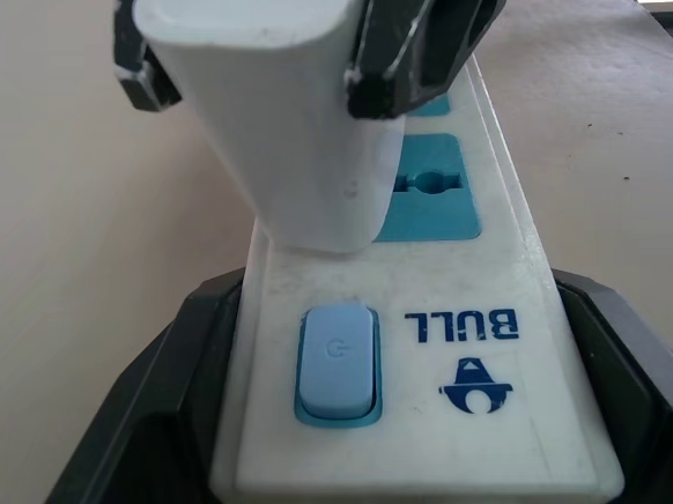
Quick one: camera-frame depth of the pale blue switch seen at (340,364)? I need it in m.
0.072 m

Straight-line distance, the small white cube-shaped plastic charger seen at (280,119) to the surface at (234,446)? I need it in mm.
48 mm

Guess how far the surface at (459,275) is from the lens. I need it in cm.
8.3 cm

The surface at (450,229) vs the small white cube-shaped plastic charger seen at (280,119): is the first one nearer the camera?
No

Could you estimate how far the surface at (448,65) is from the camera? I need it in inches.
2.4 in

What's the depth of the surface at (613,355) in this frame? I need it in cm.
6.6 cm

